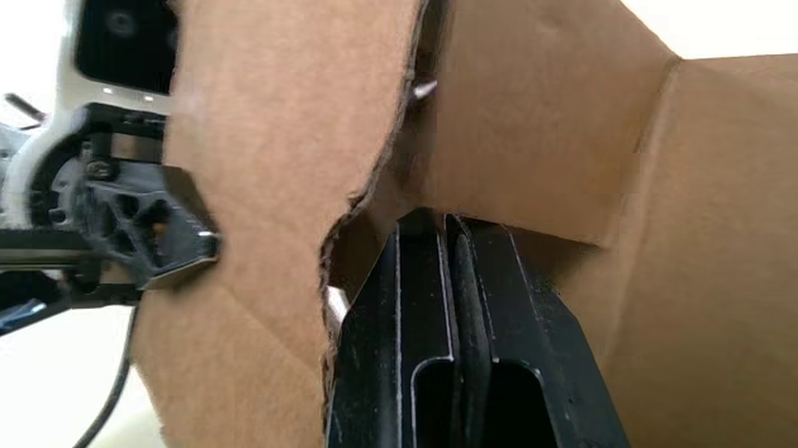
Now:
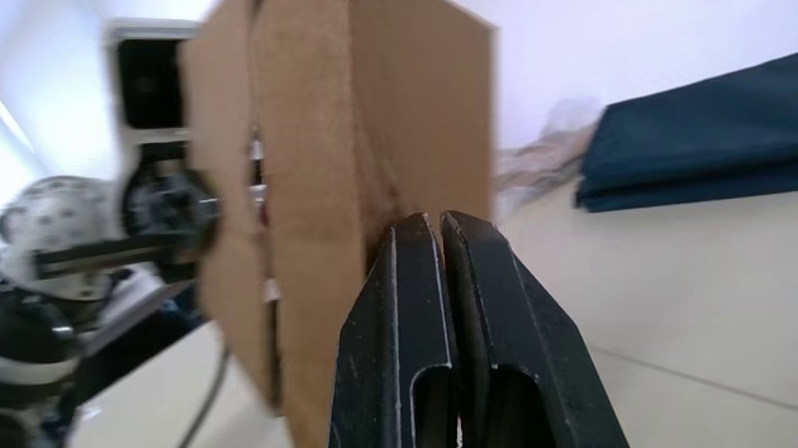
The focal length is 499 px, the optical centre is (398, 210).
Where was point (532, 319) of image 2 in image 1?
on the gripper
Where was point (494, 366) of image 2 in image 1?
on the gripper
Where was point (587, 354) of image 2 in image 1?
on the gripper
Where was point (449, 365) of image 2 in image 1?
on the gripper
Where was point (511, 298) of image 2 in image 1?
on the gripper
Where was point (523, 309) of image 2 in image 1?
on the gripper
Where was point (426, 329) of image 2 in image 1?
on the gripper
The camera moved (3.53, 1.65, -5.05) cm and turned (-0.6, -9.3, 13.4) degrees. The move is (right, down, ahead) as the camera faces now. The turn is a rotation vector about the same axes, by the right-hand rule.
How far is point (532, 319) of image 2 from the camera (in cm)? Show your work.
Same point in image 1: it moves with the camera, so can't triangulate
Depth by eye ≈ 6.5 cm
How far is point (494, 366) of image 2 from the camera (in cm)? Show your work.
Same point in image 1: it moves with the camera, so can't triangulate
Depth by eye ≈ 5.9 cm
